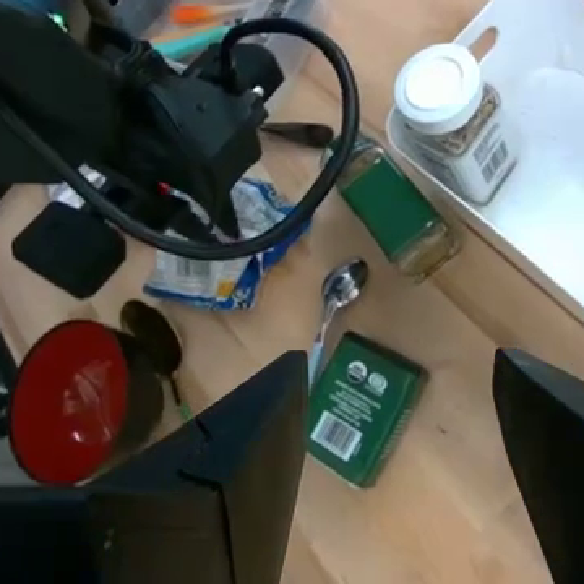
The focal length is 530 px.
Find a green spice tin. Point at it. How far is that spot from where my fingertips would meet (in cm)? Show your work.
Where the fingertips would meet: at (414, 379), depth ≈ 10.9 cm
Green spice tin: at (362, 411), depth ≈ 32.4 cm
Ahead = object depth - fingertip depth = 32.4 - 10.9 = 21.5 cm
Right of the fingertips ≈ -1.1 cm
Down from the fingertips ≈ 5.6 cm
Distance = √(ahead² + right² + down²) = √(21.5² + (-1.1)² + 5.6²) = 22.2 cm
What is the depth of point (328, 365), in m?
0.340
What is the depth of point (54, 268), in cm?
26.7
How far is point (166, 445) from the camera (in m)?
0.067
